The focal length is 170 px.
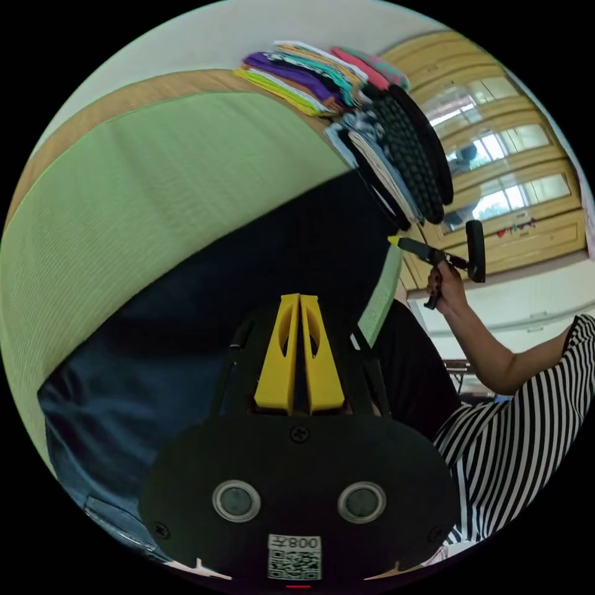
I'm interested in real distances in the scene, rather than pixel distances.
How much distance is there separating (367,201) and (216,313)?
1.505ft

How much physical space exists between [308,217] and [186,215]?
196 millimetres

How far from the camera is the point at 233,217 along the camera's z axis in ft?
0.752

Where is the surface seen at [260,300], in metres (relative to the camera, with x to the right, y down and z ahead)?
(-0.051, -0.004, 0.218)

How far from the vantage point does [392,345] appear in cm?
35.9

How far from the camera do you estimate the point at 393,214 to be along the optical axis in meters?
0.485

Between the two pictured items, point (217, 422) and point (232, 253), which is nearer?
point (217, 422)

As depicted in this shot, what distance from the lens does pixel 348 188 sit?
0.376 meters

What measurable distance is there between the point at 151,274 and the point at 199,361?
0.396 feet

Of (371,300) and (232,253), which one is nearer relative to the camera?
(232,253)

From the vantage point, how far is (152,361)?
139 millimetres

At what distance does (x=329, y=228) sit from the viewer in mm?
305

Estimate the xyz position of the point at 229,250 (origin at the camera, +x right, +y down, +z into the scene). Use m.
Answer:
(-0.091, -0.068, 0.209)

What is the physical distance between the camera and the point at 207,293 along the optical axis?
0.613 ft

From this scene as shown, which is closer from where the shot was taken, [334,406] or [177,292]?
[334,406]

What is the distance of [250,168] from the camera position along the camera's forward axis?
255 mm

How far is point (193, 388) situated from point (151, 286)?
0.125 metres

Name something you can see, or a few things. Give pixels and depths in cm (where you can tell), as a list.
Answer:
- striped sleeve (525, 416)
- green mat (143, 180)
- black jeans (204, 310): 18.2 cm
